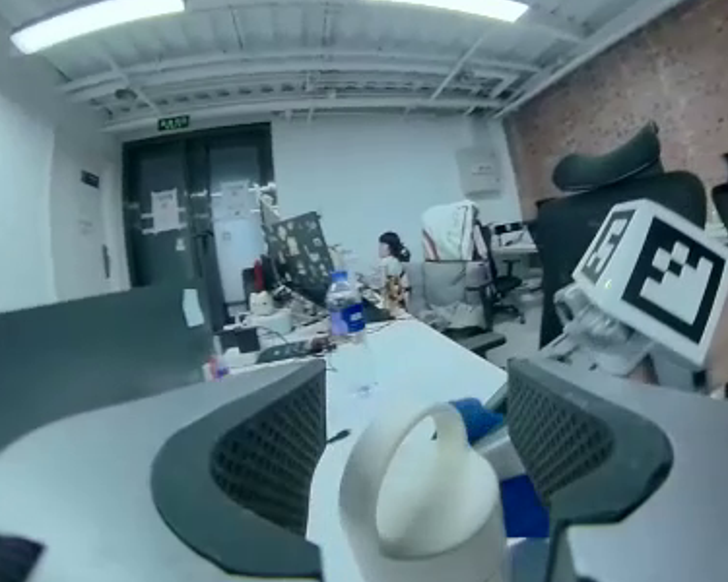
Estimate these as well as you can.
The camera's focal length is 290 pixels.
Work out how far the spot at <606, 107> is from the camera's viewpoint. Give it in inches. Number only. 67.3
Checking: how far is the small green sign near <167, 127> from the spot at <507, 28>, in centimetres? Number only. 322.7
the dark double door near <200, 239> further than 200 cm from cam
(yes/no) yes
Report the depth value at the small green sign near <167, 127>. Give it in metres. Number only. 2.196
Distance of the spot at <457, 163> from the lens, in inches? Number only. 128.5
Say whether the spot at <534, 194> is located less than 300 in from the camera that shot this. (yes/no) yes
